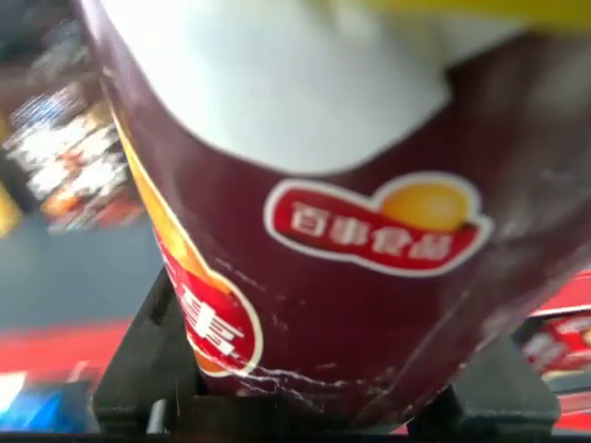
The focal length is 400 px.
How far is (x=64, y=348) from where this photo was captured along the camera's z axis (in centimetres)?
29.9

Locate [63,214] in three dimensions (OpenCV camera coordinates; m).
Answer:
(-0.206, -0.006, 0.350)

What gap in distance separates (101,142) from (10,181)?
0.320ft

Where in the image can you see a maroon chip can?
(366, 211)

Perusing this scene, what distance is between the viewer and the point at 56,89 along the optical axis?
0.895 ft

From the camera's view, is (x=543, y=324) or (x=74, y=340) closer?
(x=74, y=340)

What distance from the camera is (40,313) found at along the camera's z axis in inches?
12.49

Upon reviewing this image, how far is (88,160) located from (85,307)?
11.9 centimetres

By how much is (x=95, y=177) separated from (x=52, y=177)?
3.3cm

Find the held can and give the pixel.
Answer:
(366,246)

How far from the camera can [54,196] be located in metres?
0.333

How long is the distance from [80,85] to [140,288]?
16.5cm

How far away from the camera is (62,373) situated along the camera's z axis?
307mm

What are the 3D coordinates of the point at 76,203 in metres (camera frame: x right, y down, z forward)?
(-0.190, -0.016, 0.343)

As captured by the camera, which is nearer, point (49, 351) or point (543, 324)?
point (49, 351)

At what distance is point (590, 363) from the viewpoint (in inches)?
30.04

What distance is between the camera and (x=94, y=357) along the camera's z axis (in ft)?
1.000

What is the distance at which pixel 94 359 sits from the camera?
305mm
